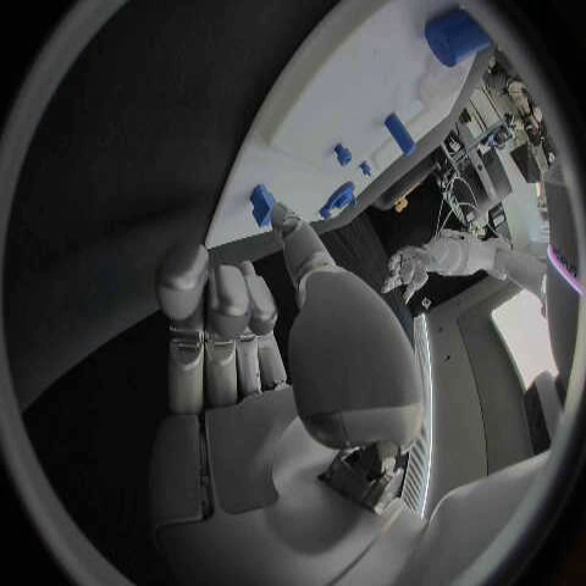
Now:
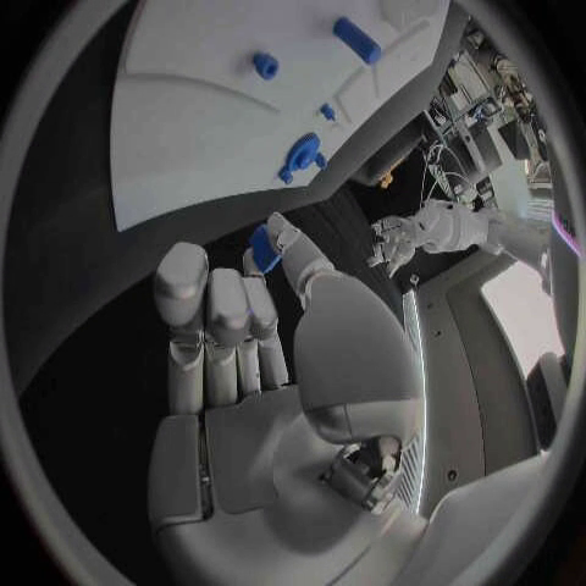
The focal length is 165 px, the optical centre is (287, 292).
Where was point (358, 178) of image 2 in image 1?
[376, 205]
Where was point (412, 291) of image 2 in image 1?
[423, 314]
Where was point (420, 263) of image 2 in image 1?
[431, 286]
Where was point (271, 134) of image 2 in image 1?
[323, 186]
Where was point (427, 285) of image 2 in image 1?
[438, 309]
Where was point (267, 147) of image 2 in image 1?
[318, 194]
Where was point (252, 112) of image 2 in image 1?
[316, 174]
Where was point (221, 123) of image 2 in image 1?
[296, 181]
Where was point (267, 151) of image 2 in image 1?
[317, 197]
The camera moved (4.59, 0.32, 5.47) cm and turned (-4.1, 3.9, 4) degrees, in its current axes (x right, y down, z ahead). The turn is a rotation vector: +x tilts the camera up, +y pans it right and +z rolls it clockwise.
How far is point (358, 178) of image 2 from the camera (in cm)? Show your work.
Match in image 1: (376, 205)
Lens distortion: too large to triangulate
Depth by eye ≈ 109.0 cm
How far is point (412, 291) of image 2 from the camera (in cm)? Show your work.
Match in image 1: (423, 314)
Lens distortion: too large to triangulate
Depth by eye ≈ 249.8 cm
